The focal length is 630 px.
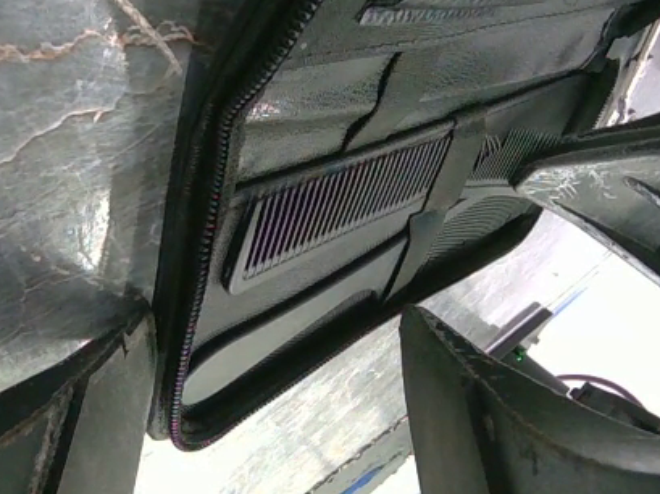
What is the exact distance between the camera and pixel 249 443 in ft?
0.836

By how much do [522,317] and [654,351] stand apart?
34.2 centimetres

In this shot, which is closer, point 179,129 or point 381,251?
point 179,129

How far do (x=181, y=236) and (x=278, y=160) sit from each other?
27 millimetres

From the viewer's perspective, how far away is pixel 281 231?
0.502 ft

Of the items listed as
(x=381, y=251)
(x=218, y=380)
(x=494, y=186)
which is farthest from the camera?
(x=494, y=186)

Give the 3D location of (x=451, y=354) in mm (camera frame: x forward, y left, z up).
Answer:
(111, -21, -18)

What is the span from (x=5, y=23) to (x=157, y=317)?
0.080 m

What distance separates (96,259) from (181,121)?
0.032 meters

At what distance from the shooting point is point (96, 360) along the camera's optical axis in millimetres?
105

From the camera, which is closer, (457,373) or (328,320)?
(457,373)

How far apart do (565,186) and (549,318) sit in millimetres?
463

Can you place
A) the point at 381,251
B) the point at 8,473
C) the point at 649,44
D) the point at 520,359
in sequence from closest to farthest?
the point at 8,473 → the point at 381,251 → the point at 649,44 → the point at 520,359

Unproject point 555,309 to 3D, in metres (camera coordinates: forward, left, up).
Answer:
(0.749, -0.259, -0.072)

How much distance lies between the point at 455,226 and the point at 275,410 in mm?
102

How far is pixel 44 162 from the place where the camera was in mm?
100

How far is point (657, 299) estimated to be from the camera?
0.816m

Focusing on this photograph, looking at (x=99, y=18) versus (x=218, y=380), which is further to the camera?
(x=218, y=380)

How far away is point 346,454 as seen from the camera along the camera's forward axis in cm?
40.0

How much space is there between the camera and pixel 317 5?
0.092 metres

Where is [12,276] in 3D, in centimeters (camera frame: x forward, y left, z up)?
(10.9, 5.7, -0.5)

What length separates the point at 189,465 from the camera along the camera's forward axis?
22.4 centimetres

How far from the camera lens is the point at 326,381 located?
11.02 inches
